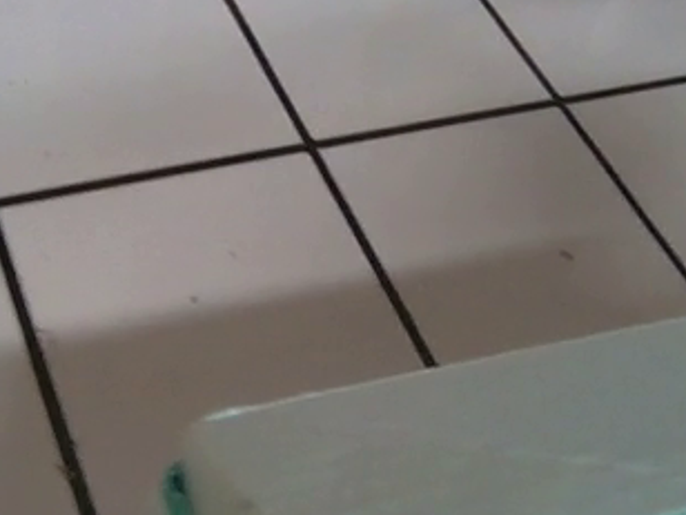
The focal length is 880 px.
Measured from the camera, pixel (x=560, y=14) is 357 mm away.
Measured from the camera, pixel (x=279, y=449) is 99 mm away.
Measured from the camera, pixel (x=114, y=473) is 198 mm away.
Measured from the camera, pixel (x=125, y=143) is 257 mm away.
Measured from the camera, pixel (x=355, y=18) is 320 mm away.
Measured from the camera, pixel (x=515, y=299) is 265 mm away.
